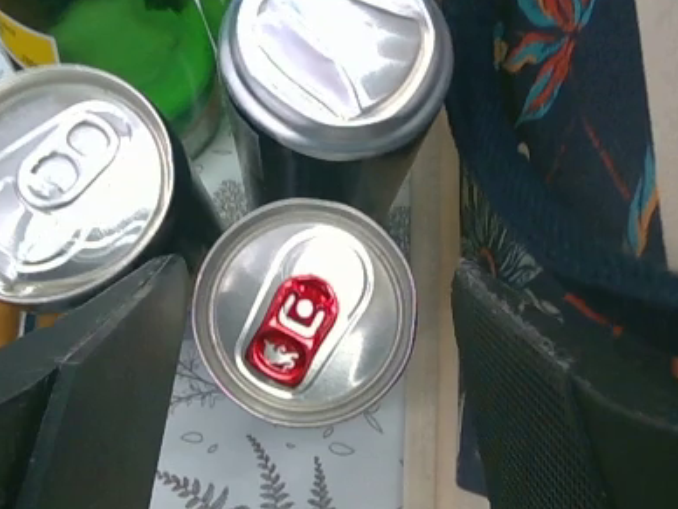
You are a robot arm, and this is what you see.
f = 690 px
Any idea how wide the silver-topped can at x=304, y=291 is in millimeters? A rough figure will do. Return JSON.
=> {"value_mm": 46}
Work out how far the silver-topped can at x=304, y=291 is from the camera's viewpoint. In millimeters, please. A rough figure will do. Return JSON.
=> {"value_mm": 143}
